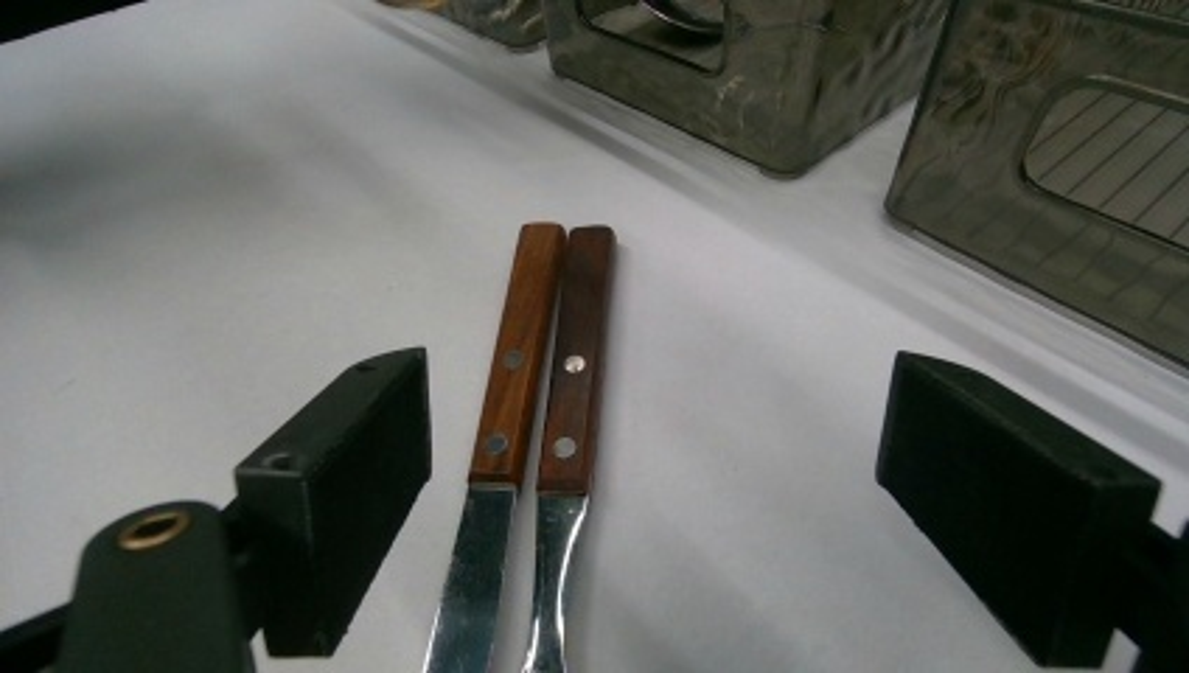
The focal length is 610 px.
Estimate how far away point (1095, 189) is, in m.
0.205
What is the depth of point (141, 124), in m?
0.322
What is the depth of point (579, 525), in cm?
14.4
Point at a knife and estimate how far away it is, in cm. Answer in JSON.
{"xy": [469, 609], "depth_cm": 13.3}
